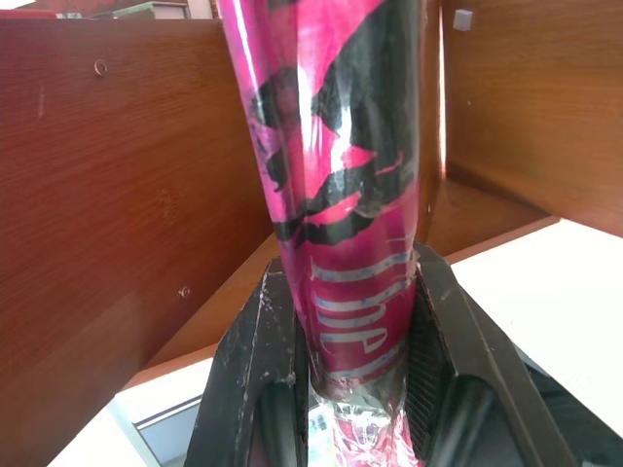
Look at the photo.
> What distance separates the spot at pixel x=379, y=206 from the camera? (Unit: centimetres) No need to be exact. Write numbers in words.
Five centimetres.
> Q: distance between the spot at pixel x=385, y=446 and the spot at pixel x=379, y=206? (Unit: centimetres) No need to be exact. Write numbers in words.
Six centimetres.
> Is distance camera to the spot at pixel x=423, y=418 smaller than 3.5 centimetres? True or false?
False.
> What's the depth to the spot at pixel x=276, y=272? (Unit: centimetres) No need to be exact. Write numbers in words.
Eight centimetres.
